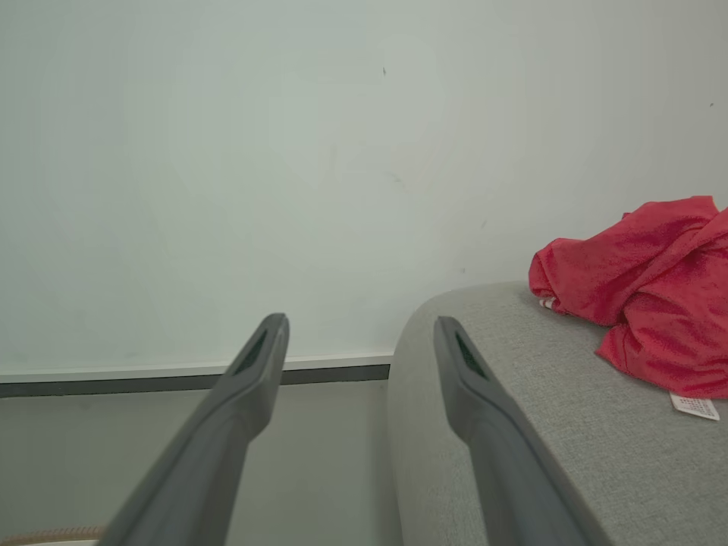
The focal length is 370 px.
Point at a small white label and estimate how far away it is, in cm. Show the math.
Pixel: (694, 406)
Edge pixels: (672, 403), (716, 411)
Size in the image = √((716 - 672)² + (411 - 403)²) = 45 px
Physical size ≈ 2.8 cm
Distance = focal length × physical size / size in the image = 370 × 2.8 / 45 = 23.0 cm
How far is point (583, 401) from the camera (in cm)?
27.3
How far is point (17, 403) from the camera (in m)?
0.792
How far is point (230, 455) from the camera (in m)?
0.073
